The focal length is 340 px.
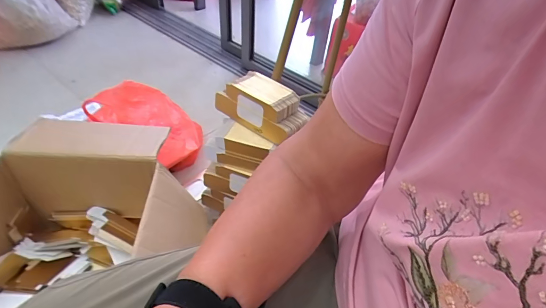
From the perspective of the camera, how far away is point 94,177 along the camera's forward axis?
0.756 m

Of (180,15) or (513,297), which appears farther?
(180,15)

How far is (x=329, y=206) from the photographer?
0.323 metres

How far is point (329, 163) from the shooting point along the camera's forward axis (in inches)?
11.39

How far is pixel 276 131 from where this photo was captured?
687 millimetres

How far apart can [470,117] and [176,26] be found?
199.6 centimetres

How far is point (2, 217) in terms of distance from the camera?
2.384 ft

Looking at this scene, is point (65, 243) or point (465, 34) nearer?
point (465, 34)

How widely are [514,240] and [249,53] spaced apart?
56.08 inches

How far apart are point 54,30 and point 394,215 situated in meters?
1.855

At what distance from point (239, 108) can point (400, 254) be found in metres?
0.550

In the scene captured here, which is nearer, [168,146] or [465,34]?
[465,34]

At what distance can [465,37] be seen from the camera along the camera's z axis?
18.4cm

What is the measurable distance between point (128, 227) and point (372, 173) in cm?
67.0

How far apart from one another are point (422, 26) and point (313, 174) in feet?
0.482

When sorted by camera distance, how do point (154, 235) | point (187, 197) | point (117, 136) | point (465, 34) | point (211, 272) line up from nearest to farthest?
1. point (465, 34)
2. point (211, 272)
3. point (154, 235)
4. point (187, 197)
5. point (117, 136)

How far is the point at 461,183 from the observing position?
19.1 centimetres

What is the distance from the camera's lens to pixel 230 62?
61.17 inches

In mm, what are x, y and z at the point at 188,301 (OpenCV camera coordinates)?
(-57, 99, 230)

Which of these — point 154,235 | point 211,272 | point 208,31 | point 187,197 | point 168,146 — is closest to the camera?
point 211,272

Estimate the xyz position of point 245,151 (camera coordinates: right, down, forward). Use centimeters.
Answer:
(-5.8, -0.6, 71.1)

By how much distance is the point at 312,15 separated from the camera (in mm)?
1451

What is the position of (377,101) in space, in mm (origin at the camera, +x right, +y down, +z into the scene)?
(75, -37, 245)
